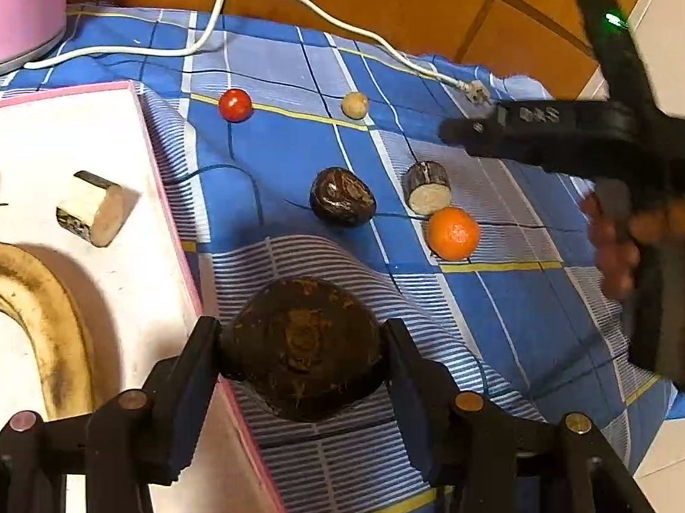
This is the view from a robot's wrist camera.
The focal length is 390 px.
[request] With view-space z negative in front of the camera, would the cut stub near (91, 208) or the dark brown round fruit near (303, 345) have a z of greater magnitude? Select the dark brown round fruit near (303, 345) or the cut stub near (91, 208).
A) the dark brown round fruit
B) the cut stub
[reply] B
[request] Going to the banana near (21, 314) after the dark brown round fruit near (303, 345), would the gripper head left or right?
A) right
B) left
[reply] B
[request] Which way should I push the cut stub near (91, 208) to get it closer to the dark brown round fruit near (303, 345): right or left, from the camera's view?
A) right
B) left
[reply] A
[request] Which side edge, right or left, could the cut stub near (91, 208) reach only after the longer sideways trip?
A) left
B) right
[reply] B
